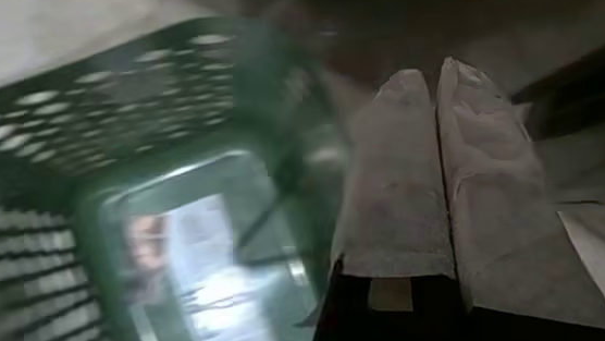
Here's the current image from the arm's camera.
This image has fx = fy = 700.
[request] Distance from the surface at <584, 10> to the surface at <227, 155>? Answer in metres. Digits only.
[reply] 0.444
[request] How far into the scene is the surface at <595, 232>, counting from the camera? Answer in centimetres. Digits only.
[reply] 73.5
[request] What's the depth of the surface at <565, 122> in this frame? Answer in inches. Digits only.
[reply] 23.1
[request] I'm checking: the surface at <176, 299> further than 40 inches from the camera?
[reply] No
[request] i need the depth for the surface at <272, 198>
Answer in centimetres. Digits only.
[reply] 75.9
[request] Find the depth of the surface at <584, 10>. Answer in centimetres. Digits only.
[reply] 39.7
